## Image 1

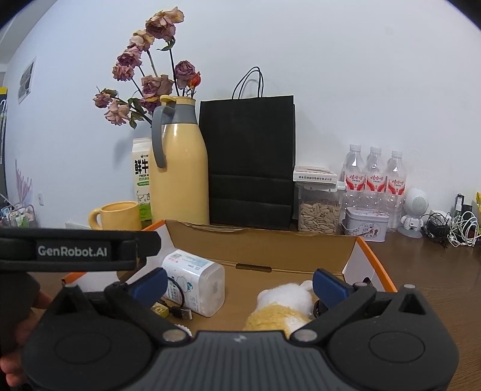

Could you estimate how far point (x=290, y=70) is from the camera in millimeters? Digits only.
531

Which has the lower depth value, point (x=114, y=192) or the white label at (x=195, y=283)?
white label at (x=195, y=283)

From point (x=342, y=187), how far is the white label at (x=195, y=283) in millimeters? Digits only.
380

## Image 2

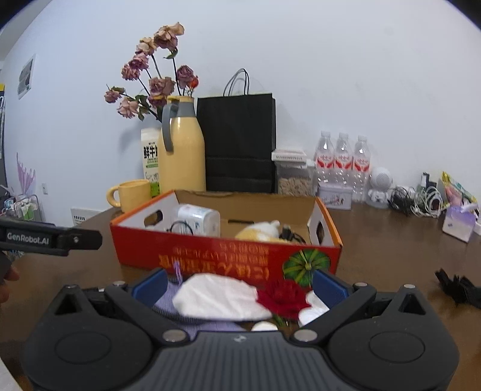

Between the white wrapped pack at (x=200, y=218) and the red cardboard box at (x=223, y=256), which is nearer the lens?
red cardboard box

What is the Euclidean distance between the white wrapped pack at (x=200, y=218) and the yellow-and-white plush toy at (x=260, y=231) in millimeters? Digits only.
107

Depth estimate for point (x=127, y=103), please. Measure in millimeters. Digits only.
572

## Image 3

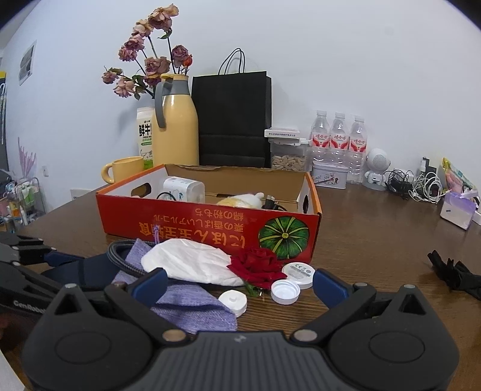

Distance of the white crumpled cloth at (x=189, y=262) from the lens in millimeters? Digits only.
217

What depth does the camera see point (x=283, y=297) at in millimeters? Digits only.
206

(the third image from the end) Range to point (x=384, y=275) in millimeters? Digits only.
198

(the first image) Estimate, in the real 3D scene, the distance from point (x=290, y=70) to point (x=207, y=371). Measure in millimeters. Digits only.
685

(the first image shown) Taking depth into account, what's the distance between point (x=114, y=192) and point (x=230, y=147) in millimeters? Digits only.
588

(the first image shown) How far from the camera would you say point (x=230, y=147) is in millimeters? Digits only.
542

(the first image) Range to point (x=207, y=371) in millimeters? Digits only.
42

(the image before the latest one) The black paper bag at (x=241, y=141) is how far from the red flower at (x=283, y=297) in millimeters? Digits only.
528

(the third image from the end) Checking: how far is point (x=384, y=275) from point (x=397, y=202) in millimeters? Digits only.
412

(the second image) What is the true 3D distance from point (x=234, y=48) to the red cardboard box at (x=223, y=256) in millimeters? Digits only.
751

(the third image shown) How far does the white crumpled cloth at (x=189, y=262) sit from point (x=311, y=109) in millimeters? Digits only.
654

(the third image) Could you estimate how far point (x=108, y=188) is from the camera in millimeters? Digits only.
321

